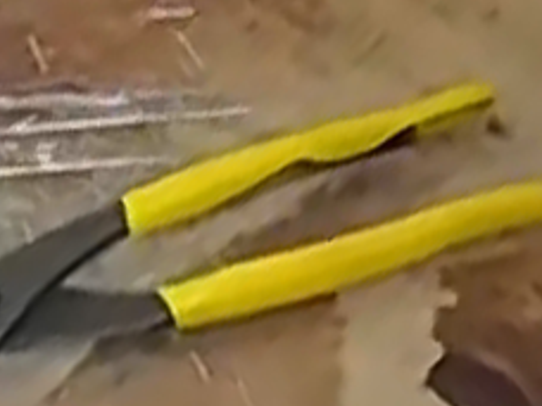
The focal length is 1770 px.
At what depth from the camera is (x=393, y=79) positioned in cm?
50.9

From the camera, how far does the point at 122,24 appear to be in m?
0.52

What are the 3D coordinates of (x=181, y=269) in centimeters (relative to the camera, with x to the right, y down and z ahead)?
(-2.3, 1.8, 46.5)

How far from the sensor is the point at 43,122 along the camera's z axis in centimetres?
49.2

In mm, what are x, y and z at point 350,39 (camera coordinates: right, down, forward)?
(23, -48, 515)

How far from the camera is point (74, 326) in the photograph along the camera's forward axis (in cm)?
44.7

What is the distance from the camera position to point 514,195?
467mm

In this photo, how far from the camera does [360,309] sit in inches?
17.75

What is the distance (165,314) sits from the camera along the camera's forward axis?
0.45 metres

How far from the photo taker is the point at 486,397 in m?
0.43

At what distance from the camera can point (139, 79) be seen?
1.660ft

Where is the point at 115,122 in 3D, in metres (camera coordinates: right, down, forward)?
(-0.043, -0.022, 0.491)
